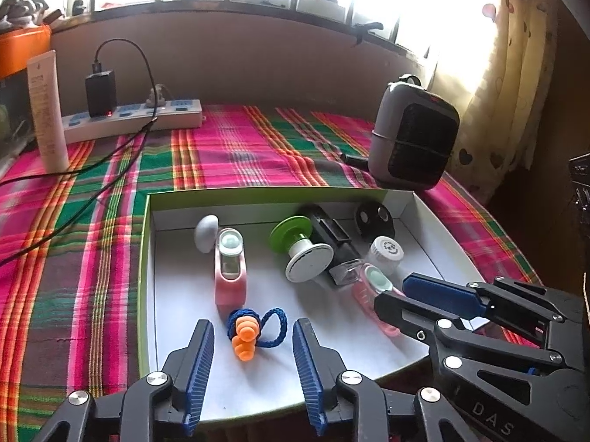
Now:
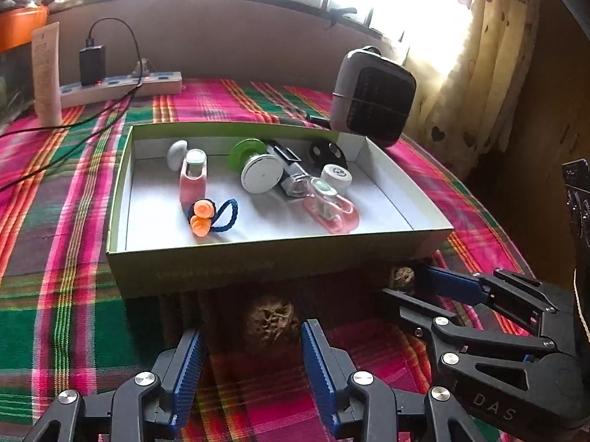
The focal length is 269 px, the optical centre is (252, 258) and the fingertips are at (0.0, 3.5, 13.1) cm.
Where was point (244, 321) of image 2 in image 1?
out of view
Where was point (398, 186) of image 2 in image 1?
[445, 251]
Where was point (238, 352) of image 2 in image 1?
out of view
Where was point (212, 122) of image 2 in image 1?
[246, 187]
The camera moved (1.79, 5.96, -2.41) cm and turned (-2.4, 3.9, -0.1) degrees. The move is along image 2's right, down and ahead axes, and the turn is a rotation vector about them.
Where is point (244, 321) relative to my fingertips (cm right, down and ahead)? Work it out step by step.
In image 1: out of view, so can't triangulate
Depth by eye ≈ 11.8 cm
Right of the camera = (x - centre x) * depth / focal length = (244 - 252) * 11.8 / 269 = -0.4 cm
Down from the camera = (y - centre y) * depth / focal length = (321 - 258) * 11.8 / 269 = 2.8 cm
From the fingertips = (right, down, depth) - fingertips = (-0.4, 2.8, 11.8) - (0.0, 3.5, 13.1) = (-0.4, -0.7, -1.3) cm
Between the fingers? yes
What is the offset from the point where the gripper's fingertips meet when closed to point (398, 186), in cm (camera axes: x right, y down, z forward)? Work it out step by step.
In image 1: (445, 251)
Lens distortion: too large to triangulate
Depth by eye ≈ 22.8 cm
Right of the camera ≈ 14.2 cm
Down from the camera ≈ -7.0 cm
From the fingertips = (right, down, depth) - fingertips = (14.2, -7.0, 22.8) - (0.0, 3.5, 13.1) = (14.2, -10.5, 9.7) cm
Between the fingers? no
